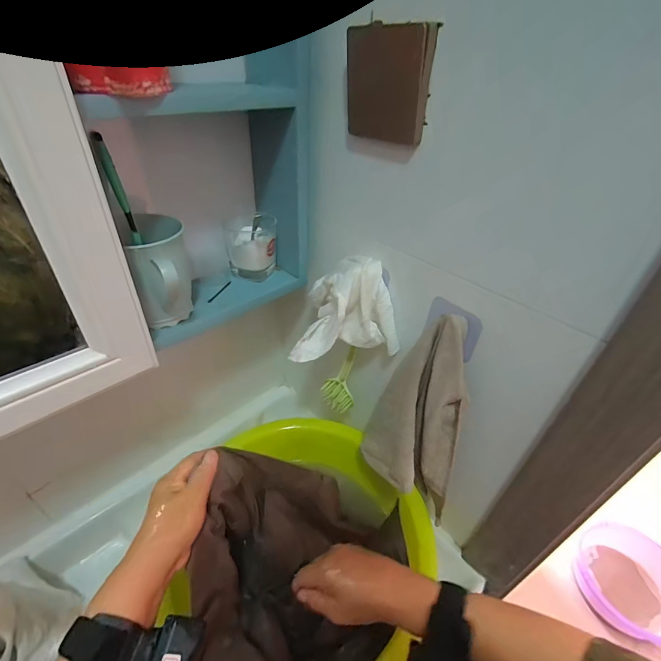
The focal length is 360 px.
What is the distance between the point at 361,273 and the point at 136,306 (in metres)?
0.232

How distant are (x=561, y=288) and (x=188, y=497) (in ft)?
1.855

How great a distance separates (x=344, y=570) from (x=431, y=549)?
164mm

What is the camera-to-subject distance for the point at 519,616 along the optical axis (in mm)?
295

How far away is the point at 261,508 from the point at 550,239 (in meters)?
0.561

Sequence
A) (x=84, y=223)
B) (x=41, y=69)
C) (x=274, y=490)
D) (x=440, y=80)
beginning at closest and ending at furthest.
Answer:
(x=41, y=69) → (x=84, y=223) → (x=274, y=490) → (x=440, y=80)

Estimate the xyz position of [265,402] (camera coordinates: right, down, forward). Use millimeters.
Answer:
(-131, 146, 721)

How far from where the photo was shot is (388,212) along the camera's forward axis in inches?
31.96

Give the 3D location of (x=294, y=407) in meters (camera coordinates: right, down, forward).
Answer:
(-0.073, 0.154, 0.715)

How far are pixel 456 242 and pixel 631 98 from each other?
1.128 feet

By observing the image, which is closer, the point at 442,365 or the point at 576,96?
the point at 442,365

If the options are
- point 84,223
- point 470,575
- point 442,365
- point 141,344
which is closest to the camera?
point 84,223

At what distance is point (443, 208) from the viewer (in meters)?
0.728

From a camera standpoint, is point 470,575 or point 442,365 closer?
point 442,365

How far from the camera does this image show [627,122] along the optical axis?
0.409 m

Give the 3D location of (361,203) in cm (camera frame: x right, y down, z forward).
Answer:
(7.2, -29.7, 83.7)

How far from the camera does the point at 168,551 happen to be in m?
0.308

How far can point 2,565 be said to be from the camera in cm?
44.5

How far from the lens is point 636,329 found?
10.49 inches

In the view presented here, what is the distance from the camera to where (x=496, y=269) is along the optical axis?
66.0cm

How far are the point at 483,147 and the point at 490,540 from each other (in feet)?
2.048

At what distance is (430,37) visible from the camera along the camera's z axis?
288mm

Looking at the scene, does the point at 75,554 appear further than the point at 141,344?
Yes
